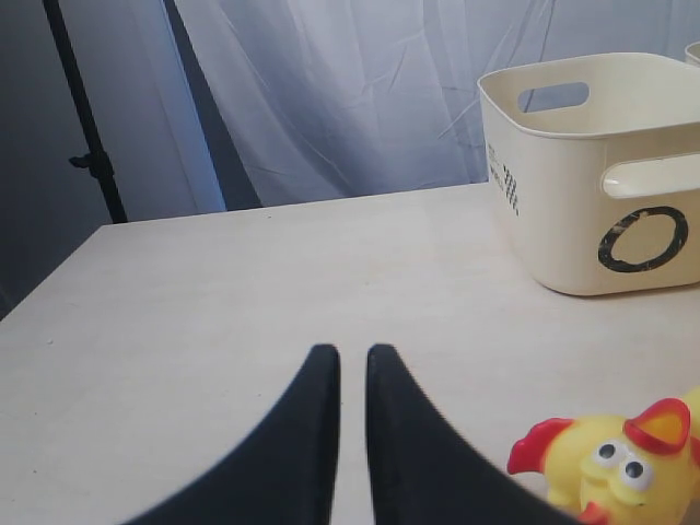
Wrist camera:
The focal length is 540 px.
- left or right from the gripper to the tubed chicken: right
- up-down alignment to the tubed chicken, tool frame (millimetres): 103 down
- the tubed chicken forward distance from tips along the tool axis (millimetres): 83
